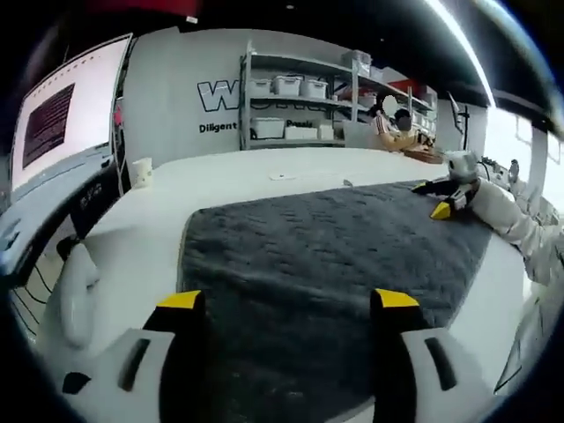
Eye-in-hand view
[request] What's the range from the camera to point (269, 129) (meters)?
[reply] 2.22 metres
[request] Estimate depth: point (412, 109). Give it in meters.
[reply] 3.00 metres
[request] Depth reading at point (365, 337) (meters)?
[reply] 0.11 metres
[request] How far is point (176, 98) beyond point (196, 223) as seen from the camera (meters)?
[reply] 1.60 metres
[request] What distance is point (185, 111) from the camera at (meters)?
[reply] 2.00 metres
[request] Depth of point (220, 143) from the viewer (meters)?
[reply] 2.40 metres
